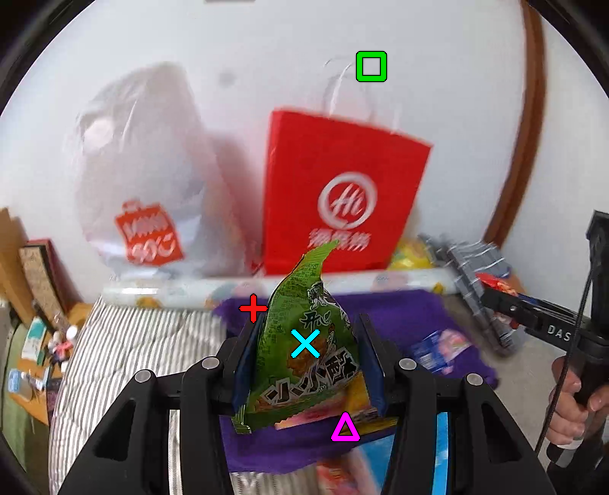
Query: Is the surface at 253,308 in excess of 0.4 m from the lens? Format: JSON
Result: {"answer": false}
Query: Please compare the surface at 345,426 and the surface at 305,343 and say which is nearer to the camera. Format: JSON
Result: {"answer": "surface at 305,343"}
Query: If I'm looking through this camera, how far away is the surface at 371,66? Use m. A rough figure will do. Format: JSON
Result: {"answer_m": 0.29}
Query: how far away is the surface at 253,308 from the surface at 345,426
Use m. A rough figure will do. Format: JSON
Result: {"answer_m": 0.18}
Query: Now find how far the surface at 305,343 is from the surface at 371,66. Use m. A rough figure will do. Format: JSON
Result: {"answer_m": 0.44}
